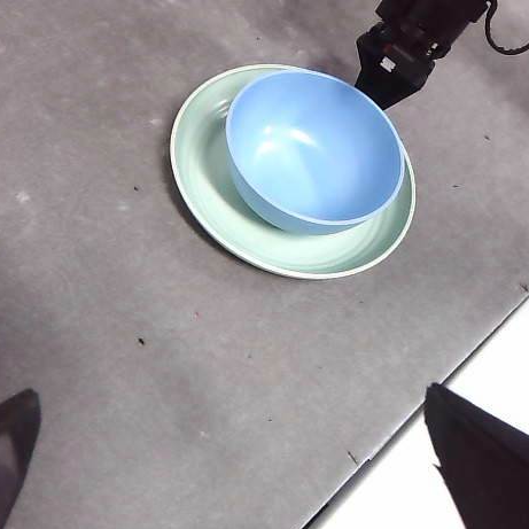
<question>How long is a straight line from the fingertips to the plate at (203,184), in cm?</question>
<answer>29.4 cm</answer>
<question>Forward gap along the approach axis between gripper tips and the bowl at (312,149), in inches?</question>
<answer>13.6 in</answer>
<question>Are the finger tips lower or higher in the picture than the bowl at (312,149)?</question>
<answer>lower</answer>
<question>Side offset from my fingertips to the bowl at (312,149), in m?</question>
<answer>right by 0.065 m</answer>
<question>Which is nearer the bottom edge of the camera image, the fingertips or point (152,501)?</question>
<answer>point (152,501)</answer>
